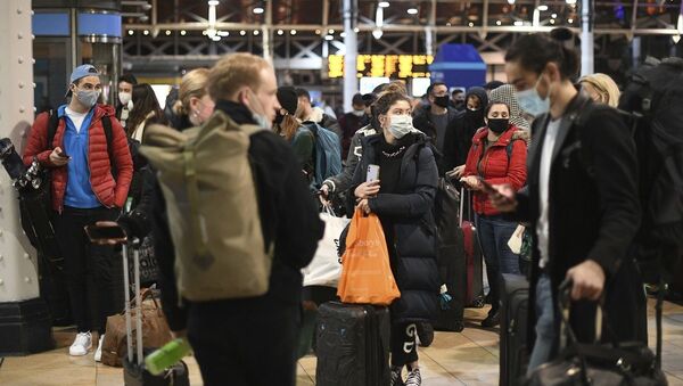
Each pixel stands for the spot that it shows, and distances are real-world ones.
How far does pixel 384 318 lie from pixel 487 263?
253cm

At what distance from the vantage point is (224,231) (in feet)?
11.5

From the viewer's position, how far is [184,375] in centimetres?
571

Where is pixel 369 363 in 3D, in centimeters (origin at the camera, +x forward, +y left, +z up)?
(620, -15, -89)

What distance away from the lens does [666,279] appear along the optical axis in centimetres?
444

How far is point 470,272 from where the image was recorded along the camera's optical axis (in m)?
9.34

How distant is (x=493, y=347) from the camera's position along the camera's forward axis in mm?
8070

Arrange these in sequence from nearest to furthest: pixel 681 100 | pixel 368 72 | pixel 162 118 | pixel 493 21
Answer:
1. pixel 681 100
2. pixel 162 118
3. pixel 368 72
4. pixel 493 21

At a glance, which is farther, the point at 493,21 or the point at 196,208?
the point at 493,21

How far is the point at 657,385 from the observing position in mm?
3801

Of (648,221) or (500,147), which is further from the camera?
(500,147)

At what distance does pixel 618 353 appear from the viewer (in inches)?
147

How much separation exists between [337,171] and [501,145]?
1.14m

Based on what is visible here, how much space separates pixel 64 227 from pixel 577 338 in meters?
4.56

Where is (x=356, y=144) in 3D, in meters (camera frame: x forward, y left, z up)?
(7.43, -0.10, 0.31)

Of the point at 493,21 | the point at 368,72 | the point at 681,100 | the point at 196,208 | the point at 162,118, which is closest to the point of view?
the point at 196,208

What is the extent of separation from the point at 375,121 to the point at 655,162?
379 centimetres

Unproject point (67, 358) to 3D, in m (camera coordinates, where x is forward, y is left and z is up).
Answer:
(7.71, 1.78, -1.07)

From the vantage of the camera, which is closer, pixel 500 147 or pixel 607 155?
pixel 607 155

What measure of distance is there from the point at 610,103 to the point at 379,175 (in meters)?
1.28

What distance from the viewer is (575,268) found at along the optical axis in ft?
11.9

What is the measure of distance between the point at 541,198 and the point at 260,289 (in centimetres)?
103

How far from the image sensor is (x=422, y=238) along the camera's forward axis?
6.33 meters
